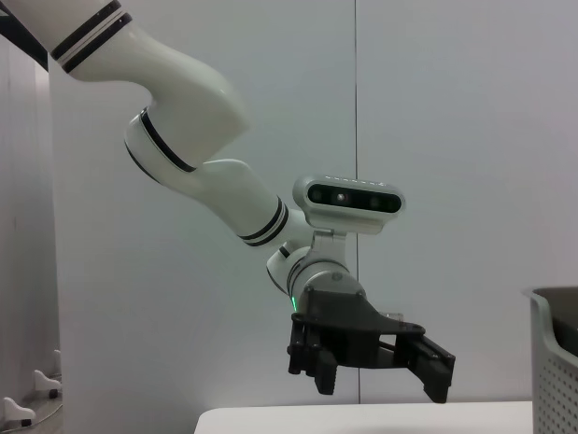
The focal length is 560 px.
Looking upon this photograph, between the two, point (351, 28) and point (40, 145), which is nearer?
point (351, 28)

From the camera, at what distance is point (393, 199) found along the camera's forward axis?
0.506 meters

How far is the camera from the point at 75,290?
753 millimetres

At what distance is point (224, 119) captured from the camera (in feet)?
1.497

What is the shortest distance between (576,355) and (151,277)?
0.507 metres

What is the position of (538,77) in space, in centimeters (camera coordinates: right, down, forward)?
(33.6, -18.7, 76.2)

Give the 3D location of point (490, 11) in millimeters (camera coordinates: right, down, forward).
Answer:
(268, -273, 753)

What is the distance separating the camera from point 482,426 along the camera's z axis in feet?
2.328

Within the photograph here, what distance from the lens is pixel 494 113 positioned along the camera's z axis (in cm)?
76.2

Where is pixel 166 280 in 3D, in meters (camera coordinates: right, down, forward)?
(-0.162, 0.084, 0.754)

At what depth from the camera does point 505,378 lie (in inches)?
30.86

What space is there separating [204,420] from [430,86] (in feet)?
1.742

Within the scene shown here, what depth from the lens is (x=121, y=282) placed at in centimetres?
75.3

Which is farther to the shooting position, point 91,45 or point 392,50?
point 392,50

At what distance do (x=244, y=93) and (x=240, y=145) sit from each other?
67 mm

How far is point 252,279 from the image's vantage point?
759 mm

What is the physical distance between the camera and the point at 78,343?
758 millimetres

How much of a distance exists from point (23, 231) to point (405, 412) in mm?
2287

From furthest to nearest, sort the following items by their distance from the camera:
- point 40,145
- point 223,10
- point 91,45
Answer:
1. point 40,145
2. point 223,10
3. point 91,45

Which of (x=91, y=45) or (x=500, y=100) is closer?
(x=91, y=45)

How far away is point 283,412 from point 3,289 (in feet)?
6.507

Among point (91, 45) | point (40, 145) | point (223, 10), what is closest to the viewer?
point (91, 45)

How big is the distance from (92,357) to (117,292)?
0.092 m
